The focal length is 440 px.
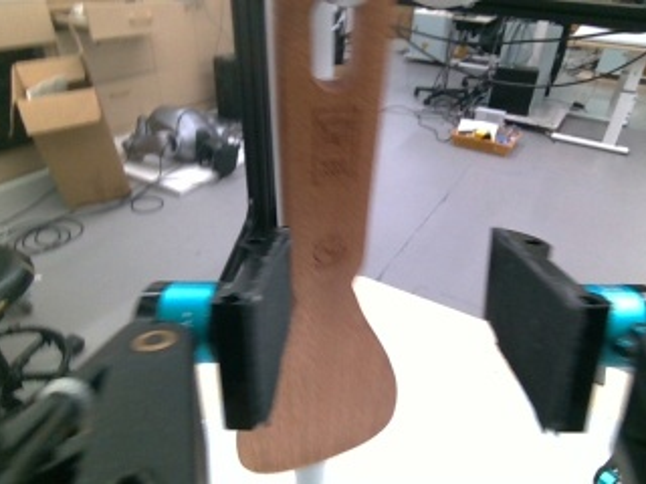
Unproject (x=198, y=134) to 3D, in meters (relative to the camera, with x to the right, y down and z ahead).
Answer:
(-0.656, -0.574, 2.365)

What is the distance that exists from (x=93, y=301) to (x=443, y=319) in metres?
1.355

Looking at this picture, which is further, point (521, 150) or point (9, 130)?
point (521, 150)

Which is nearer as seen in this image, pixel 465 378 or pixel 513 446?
pixel 513 446

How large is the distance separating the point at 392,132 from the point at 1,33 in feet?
7.116

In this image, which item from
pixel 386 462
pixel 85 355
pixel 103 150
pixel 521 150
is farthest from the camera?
pixel 521 150

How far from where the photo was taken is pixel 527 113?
3197mm

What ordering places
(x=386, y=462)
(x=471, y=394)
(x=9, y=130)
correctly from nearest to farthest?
(x=386, y=462)
(x=471, y=394)
(x=9, y=130)

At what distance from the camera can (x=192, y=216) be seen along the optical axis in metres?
2.040

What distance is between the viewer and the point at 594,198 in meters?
2.219

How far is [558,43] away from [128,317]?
3316 mm

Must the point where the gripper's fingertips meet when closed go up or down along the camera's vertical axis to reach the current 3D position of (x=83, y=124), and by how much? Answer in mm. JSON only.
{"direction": "up", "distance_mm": 490}

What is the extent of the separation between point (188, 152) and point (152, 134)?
216 mm

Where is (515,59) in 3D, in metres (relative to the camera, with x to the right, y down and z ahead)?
(1.470, -1.394, 3.249)

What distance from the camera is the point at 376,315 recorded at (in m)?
0.603

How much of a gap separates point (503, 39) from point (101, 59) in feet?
9.115

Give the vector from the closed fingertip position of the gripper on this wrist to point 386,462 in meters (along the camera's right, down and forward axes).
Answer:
(0.047, 0.210, 0.313)

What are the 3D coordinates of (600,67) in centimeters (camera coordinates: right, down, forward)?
(234.2, -147.5, 354.5)

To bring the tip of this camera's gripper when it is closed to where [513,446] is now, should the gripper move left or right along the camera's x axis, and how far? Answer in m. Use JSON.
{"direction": "right", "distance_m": 0.182}

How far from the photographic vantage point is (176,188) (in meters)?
2.206

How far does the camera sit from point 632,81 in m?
2.651

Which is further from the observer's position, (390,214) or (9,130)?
(9,130)

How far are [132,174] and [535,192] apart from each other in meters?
2.123

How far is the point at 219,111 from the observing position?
3.123 m

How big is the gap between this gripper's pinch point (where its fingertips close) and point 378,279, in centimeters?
156.0

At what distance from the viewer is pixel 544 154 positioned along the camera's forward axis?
2737mm

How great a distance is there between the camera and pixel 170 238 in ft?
6.205
